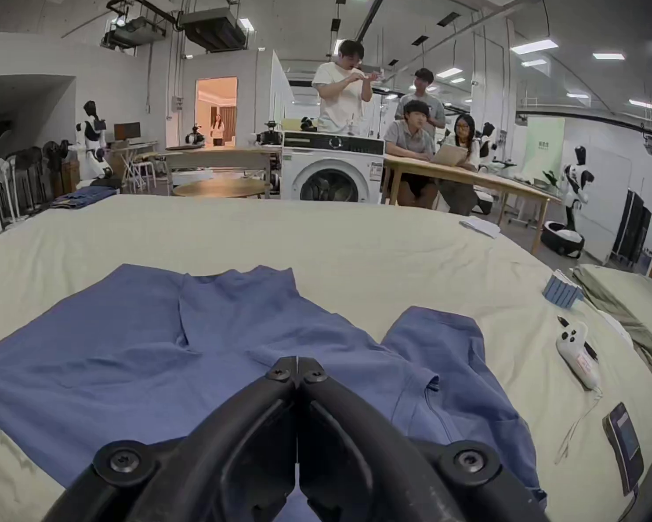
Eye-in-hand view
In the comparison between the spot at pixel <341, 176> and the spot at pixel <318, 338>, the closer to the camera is the spot at pixel <318, 338>.
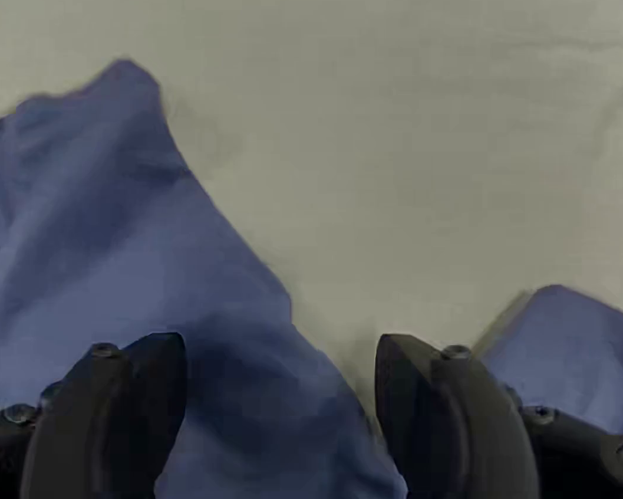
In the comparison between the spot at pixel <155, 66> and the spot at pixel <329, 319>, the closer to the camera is the spot at pixel <329, 319>.
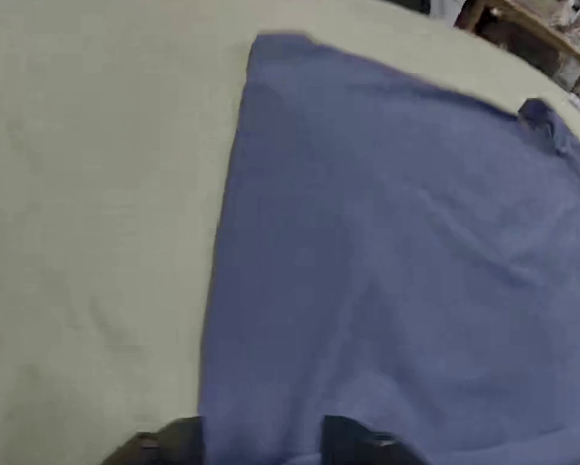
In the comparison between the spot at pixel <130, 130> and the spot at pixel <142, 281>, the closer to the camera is the spot at pixel <142, 281>.
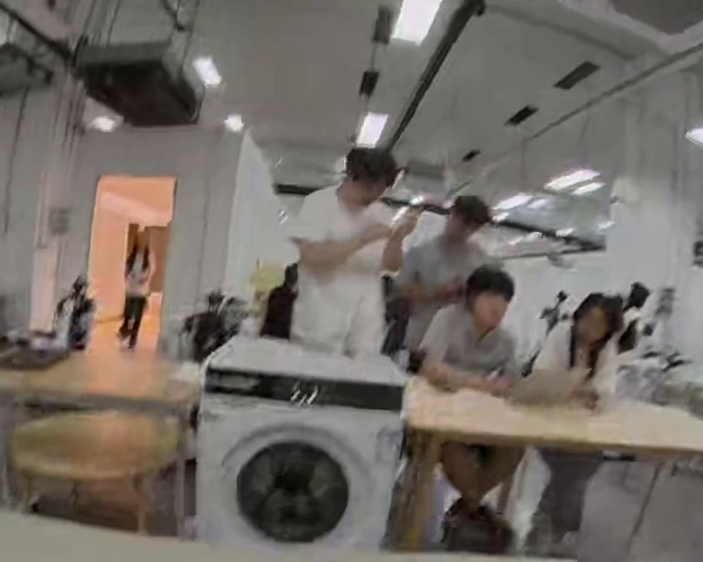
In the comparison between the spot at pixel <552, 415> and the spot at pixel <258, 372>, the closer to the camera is the spot at pixel <258, 372>.
